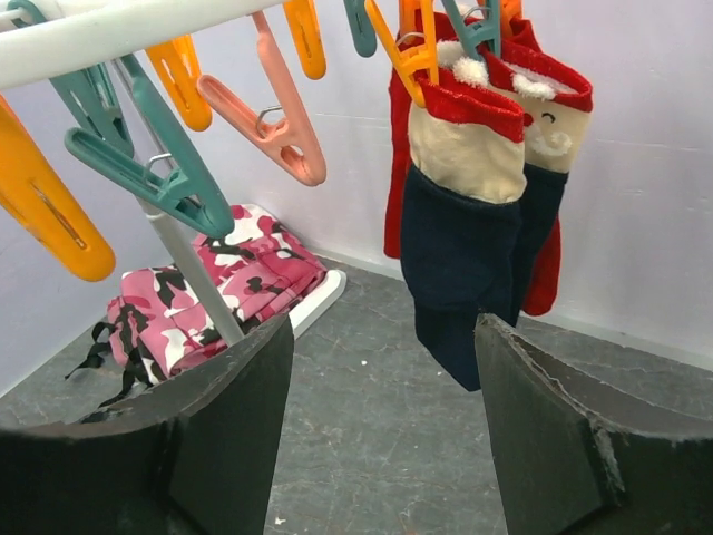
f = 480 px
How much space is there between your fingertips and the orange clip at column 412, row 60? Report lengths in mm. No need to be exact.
About 124 millimetres

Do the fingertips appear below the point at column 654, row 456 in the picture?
No

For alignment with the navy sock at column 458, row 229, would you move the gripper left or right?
Right

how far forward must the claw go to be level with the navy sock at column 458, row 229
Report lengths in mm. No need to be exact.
About 102 millimetres

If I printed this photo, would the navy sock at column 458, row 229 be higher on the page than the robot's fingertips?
Yes

